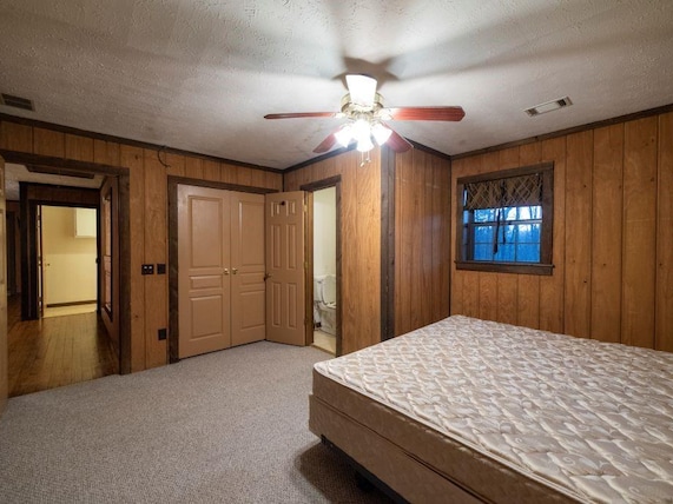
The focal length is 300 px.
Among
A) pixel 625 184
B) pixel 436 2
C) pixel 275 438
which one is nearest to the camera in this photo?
pixel 436 2

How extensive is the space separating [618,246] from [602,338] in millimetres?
843

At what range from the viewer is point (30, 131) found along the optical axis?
2685mm

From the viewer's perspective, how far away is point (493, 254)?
356 cm

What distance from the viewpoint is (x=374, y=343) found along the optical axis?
3.11 metres

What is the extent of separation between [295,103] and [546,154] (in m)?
2.56

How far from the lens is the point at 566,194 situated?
297 centimetres

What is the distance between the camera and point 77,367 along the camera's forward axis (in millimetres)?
3309

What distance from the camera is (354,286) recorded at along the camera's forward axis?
3.33 metres

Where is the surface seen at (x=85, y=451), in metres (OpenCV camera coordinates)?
(-1.59, 1.26, 1.94)

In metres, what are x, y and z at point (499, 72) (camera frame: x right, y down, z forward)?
(1.02, -1.13, 1.91)

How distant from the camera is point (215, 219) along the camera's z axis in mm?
3792

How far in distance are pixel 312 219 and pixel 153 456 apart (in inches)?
113

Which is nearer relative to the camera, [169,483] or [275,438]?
[169,483]

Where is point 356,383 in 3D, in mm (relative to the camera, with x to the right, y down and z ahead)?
(106, 693, 1605)

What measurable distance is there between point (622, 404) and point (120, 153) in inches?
168

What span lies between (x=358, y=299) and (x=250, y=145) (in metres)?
2.02

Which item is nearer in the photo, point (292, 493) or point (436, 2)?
point (436, 2)

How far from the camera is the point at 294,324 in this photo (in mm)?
4010

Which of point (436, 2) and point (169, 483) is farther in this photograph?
point (169, 483)

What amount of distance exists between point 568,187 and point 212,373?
157 inches

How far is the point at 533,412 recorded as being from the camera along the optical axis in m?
1.32

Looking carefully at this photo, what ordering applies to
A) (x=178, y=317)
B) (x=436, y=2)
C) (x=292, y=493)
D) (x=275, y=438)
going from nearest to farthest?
(x=436, y=2) < (x=292, y=493) < (x=275, y=438) < (x=178, y=317)
